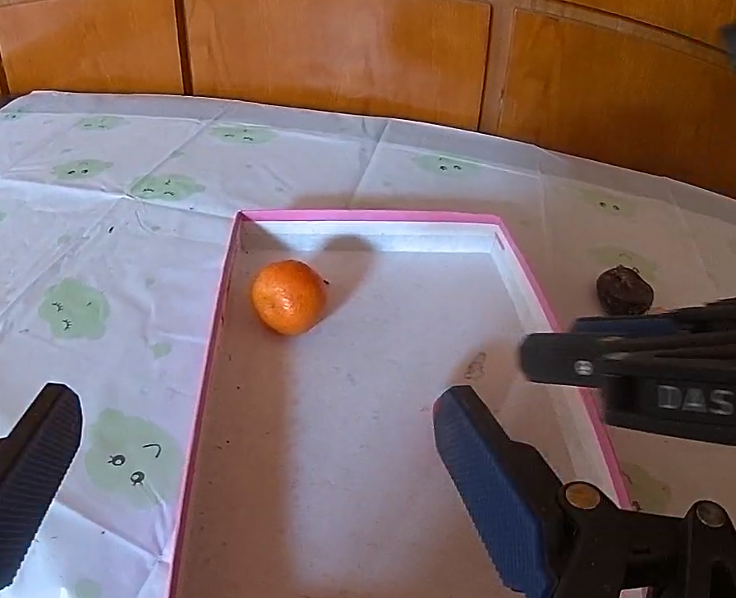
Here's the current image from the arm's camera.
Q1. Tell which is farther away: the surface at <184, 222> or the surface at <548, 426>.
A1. the surface at <184, 222>

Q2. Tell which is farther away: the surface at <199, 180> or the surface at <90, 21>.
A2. the surface at <90, 21>

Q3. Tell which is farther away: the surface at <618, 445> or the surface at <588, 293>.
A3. the surface at <588, 293>

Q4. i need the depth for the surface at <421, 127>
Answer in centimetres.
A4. 53.1 centimetres

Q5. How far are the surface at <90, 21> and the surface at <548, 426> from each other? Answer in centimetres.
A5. 70.4 centimetres

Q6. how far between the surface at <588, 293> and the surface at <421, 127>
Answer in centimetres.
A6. 27.6 centimetres

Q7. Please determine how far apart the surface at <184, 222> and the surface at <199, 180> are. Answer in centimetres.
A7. 6.4 centimetres

